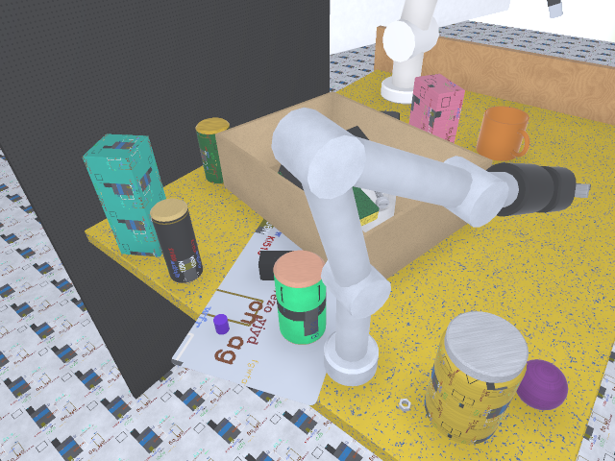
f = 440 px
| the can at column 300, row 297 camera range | 0.535 meters. |
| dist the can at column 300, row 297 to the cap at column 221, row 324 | 0.139 meters. |
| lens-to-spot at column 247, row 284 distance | 0.692 meters. |
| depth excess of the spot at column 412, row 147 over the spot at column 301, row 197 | 0.172 meters. |
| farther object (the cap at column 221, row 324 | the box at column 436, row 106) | The box. |
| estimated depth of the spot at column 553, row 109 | 1.137 meters. |
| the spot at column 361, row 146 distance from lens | 0.330 meters. |
